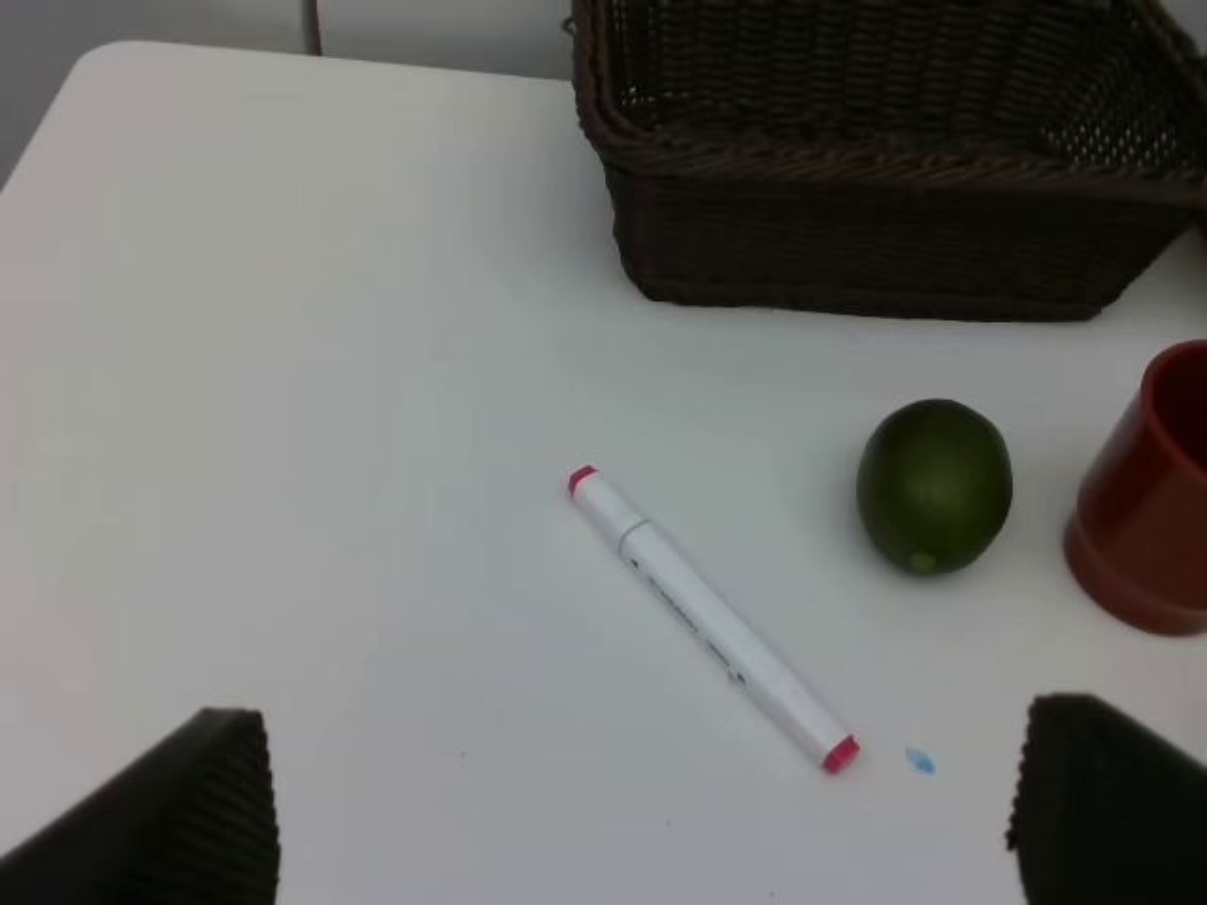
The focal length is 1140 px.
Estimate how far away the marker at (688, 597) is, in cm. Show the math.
Real size: about 16.0 cm
Edge pixels: (572, 473), (846, 765)
Size in pixels = sqrt((846 - 572)^2 + (765 - 473)^2) = 400 px
Depth = focal length * real size / size in pixels = 1140 * 16.0 / 400 = 45.6 cm
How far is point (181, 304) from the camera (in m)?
0.53
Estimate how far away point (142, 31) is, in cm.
66.5
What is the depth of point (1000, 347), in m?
0.57
